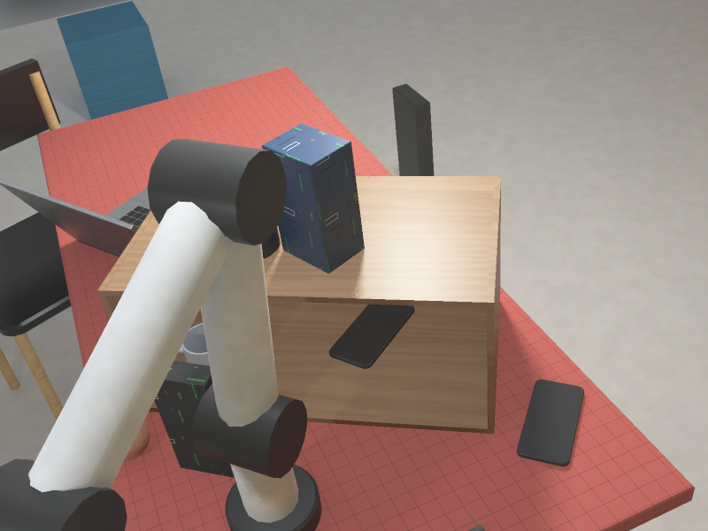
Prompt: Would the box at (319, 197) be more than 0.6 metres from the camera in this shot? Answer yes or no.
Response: yes

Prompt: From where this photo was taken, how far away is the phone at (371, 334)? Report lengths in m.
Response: 1.23 metres from the camera.

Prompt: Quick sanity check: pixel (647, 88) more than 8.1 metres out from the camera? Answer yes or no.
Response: no

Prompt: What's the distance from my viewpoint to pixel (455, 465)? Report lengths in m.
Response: Somewhere near 1.04 metres.

